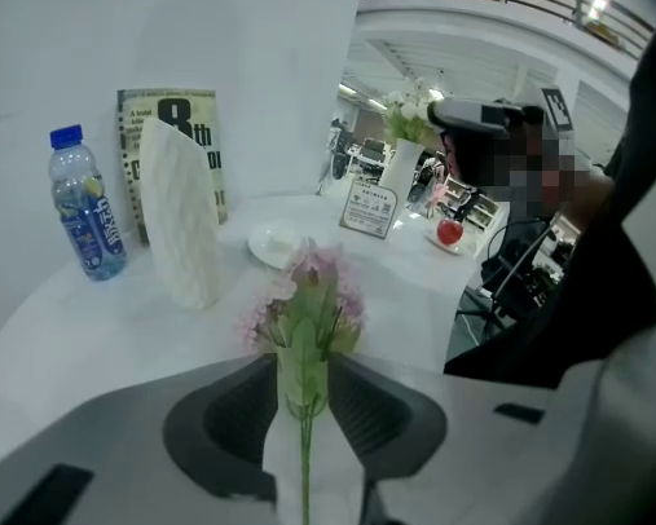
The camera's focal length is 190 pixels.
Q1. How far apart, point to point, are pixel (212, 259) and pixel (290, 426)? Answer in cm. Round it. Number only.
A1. 18

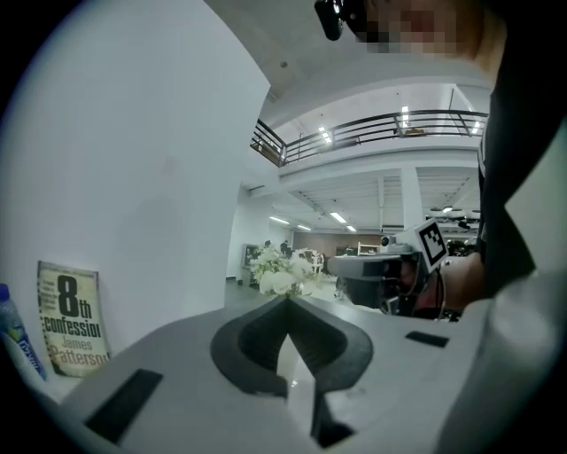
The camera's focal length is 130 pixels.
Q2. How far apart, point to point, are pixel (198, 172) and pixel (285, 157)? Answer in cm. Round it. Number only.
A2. 338

